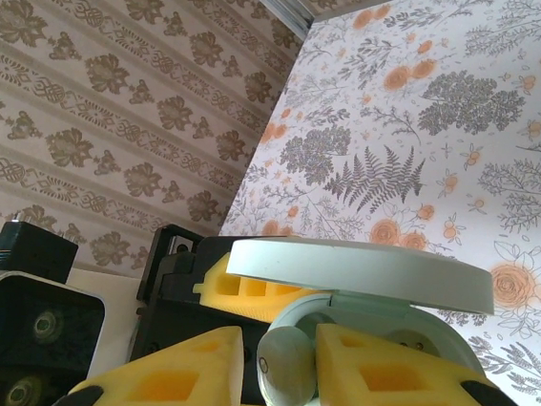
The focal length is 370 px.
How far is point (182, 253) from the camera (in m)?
0.15
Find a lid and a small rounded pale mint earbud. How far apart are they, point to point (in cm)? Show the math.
Lid: pixel (418, 277), depth ≈ 6.3 cm
Small rounded pale mint earbud: pixel (286, 352), depth ≈ 8.3 cm
Difference across the image ≈ 3.0 cm
Depth difference = 8.3 - 6.3 = 2.0 cm
Distance = √(difference across the image² + depth difference²) = √(3.0² + 2.0²) = 3.6 cm
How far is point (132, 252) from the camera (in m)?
0.72
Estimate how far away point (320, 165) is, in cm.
59.3
